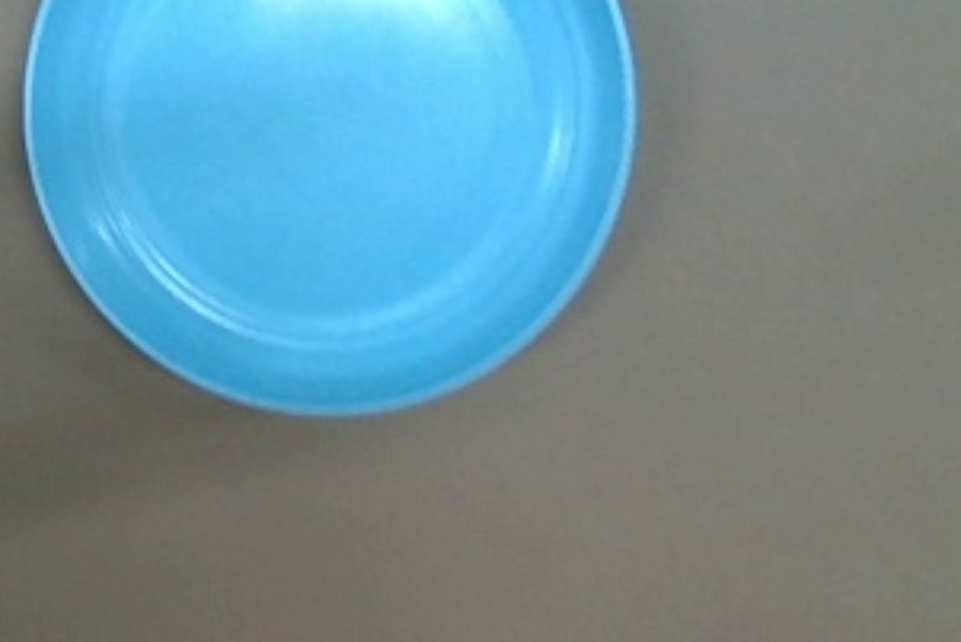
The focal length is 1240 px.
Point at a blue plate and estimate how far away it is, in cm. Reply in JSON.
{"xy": [330, 103], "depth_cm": 41.6}
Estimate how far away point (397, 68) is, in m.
0.41
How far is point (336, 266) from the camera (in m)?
0.43
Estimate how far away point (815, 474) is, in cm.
46.4
